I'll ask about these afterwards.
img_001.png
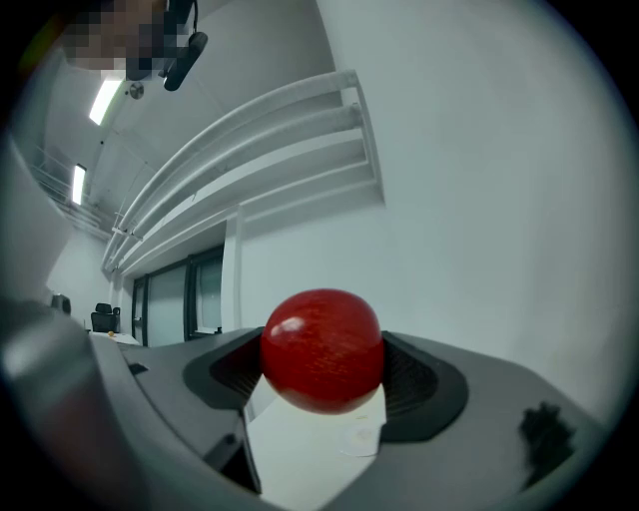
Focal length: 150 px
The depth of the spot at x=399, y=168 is 19.4 inches.
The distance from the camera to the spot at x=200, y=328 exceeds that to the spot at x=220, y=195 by 6.7 inches.
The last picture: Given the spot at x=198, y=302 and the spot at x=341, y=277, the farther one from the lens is the spot at x=198, y=302.
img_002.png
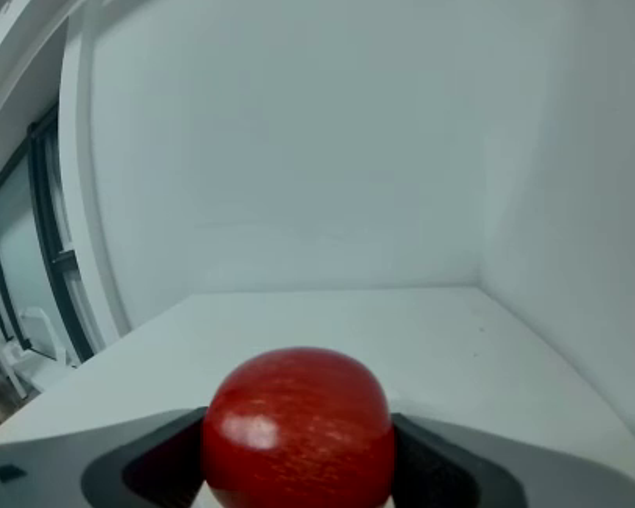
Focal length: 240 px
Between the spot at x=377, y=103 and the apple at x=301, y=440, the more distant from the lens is the spot at x=377, y=103.
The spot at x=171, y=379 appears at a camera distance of 8.2 inches.
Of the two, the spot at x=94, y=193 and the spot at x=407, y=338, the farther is the spot at x=94, y=193.
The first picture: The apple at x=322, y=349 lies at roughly 2.5 inches from the camera.
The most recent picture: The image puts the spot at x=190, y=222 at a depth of 19.2 inches.
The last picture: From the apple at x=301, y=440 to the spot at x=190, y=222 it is 20.6 inches.
